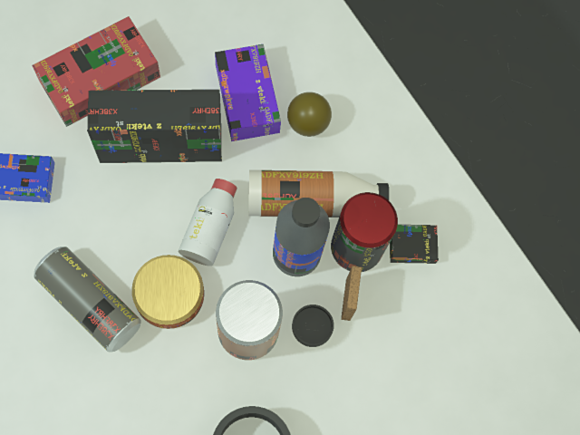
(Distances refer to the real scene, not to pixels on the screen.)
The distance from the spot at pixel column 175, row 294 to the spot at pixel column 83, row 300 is 4.2in.
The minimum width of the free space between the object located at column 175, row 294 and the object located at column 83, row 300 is 0.2in.
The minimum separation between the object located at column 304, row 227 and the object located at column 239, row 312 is 1.8in.
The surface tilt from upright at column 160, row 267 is 90°.
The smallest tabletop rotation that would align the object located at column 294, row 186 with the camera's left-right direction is 0°.
